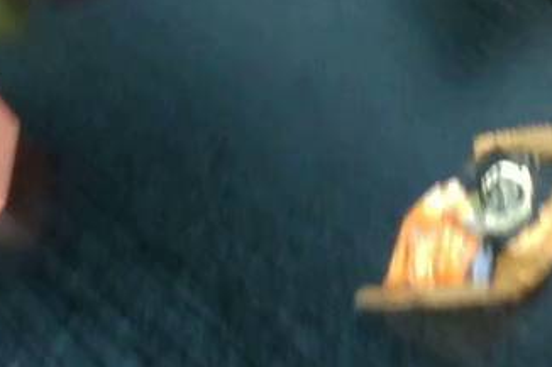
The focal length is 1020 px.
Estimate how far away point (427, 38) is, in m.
0.359
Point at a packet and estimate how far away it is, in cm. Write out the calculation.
Pixel: (486, 232)
Opposite edges: (431, 189), (536, 285)
Apparent size = sqrt((536 - 431)^2 + (285 - 189)^2) = 142 px
Actual size: about 4.4 cm
Depth = focal length * actual size / apparent size = 1020 * 4.4 / 142 = 31.6 cm
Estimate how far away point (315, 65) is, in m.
0.365
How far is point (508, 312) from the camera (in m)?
0.334
